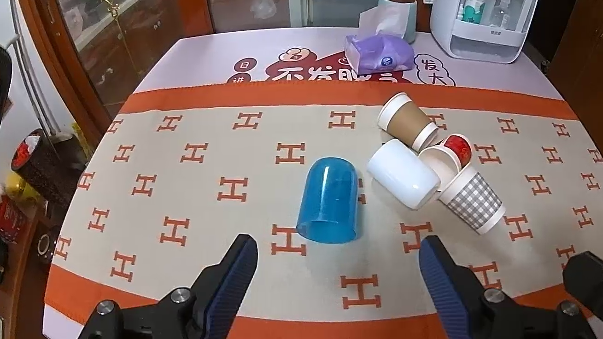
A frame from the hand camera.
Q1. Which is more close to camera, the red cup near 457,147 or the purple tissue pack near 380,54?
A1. red cup

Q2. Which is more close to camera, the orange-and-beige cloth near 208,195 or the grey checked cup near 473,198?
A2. grey checked cup

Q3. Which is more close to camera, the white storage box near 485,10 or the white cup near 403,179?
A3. white cup

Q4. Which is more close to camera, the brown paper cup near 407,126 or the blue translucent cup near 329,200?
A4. blue translucent cup

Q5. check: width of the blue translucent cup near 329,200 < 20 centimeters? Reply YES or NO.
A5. YES.

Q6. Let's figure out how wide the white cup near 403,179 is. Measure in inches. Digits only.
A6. 2.5

